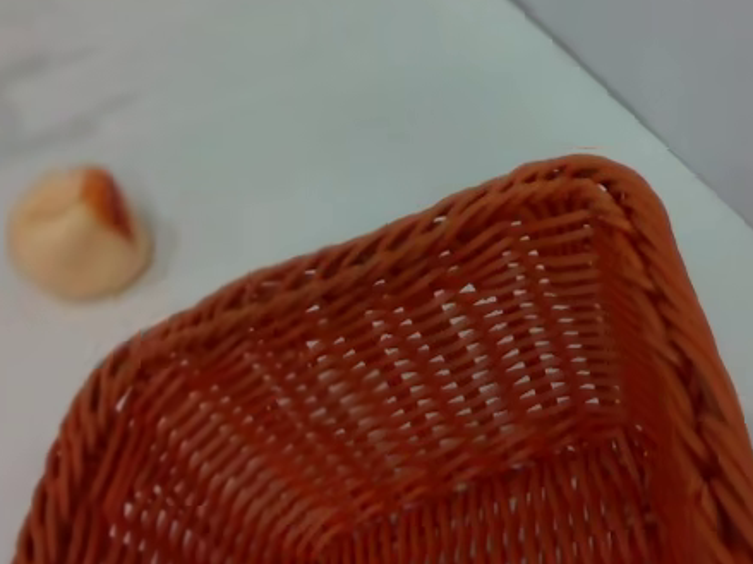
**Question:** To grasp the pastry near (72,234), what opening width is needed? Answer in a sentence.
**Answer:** The width across the pastry near (72,234) works out to 5.2 cm.

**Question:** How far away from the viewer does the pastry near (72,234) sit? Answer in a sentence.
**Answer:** From the lens, the pastry near (72,234) is about 42.7 cm away.

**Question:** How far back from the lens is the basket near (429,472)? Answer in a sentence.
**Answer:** The estimated depth of the basket near (429,472) from the camera is 36.0 cm.

